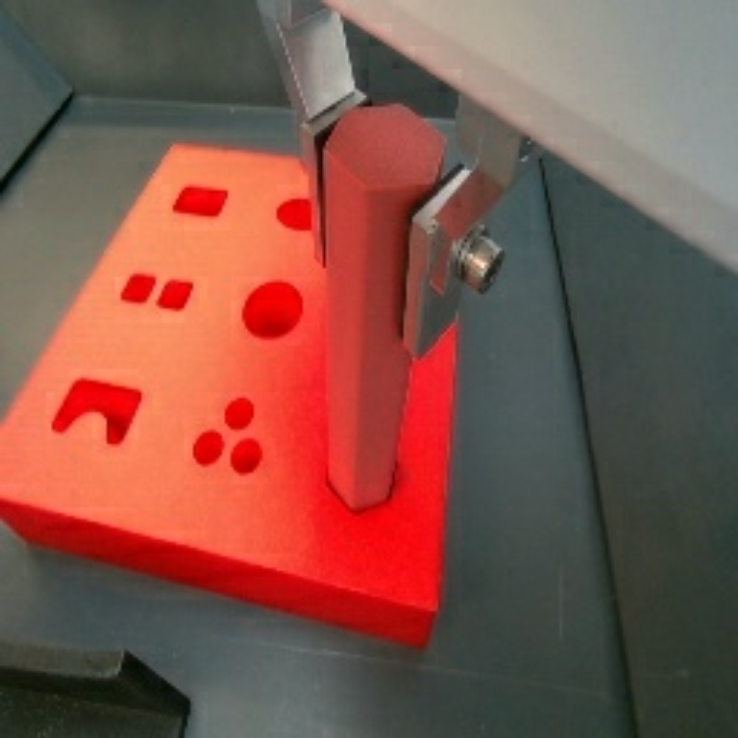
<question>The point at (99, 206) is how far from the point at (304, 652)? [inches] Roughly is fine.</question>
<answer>14</answer>
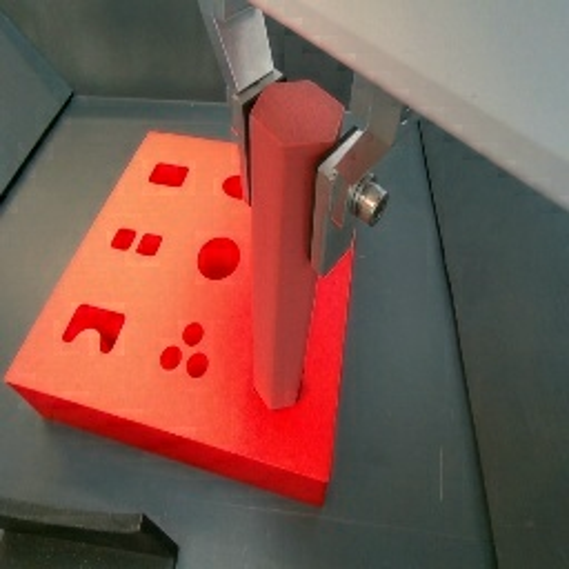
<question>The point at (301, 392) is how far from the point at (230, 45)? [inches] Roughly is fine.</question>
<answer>6</answer>
